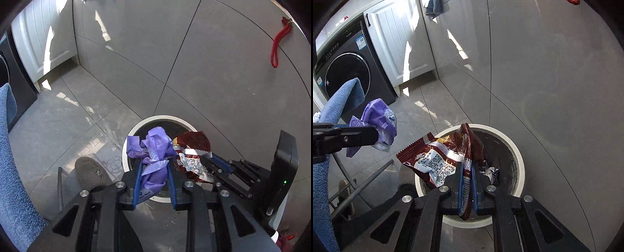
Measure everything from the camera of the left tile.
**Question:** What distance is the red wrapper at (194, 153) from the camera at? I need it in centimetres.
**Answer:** 18.1 centimetres

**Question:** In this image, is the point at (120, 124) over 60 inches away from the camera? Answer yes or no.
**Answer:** No

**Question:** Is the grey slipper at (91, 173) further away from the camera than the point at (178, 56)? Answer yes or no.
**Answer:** Yes

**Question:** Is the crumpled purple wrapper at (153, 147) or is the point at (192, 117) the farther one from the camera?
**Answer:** The point at (192, 117)

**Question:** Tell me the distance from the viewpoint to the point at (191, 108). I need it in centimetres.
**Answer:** 35.7 centimetres

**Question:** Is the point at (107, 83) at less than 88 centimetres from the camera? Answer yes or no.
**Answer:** Yes

